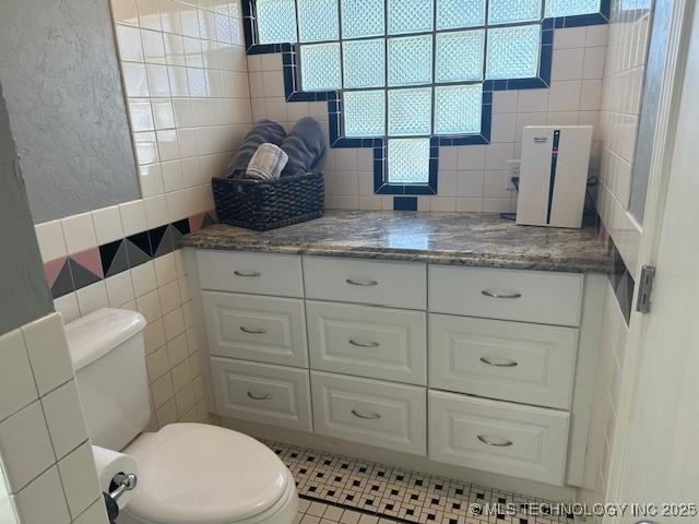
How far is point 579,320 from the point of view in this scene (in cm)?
141

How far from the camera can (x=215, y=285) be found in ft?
6.05

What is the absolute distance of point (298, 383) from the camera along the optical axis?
1.84 meters

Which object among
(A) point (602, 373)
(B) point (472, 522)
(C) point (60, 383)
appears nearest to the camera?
(C) point (60, 383)

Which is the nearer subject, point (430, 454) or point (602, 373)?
point (602, 373)

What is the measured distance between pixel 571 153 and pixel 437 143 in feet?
1.82

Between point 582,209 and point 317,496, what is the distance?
54.4 inches

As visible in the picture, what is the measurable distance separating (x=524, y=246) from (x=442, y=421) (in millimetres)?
660

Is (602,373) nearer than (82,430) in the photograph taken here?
No

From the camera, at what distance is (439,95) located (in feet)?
6.54

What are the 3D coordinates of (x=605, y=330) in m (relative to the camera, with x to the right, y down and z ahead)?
(0.70, 0.19, 1.32)

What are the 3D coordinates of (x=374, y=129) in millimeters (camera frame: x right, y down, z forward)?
(107, -579, 2111)

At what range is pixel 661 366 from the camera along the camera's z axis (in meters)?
0.73

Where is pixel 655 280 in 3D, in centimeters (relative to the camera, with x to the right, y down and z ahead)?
(50, 3, 79)

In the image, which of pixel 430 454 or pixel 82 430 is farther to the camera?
pixel 430 454

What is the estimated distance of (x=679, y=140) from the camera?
0.72m

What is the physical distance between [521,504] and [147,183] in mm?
1700

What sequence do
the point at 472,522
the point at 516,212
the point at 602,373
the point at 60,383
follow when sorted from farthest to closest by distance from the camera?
1. the point at 516,212
2. the point at 472,522
3. the point at 602,373
4. the point at 60,383

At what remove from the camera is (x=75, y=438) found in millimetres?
654

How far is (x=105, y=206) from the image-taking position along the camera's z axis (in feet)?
5.03

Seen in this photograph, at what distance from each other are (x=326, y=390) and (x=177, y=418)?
600mm

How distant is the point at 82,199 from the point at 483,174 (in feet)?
4.80

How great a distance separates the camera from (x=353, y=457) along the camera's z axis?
6.26 feet
